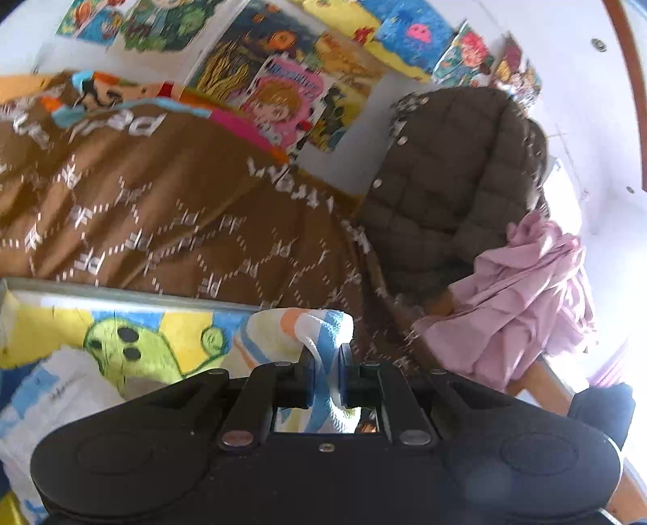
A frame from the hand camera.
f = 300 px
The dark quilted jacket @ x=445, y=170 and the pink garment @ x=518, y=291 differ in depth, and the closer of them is the pink garment.
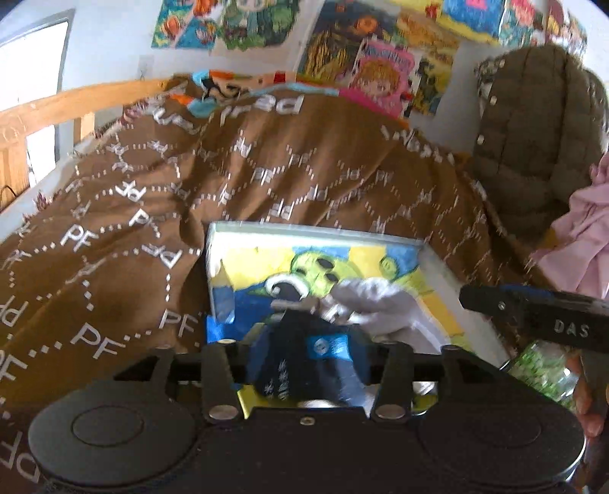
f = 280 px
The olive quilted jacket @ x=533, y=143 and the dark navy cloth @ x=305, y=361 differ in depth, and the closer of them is the dark navy cloth.
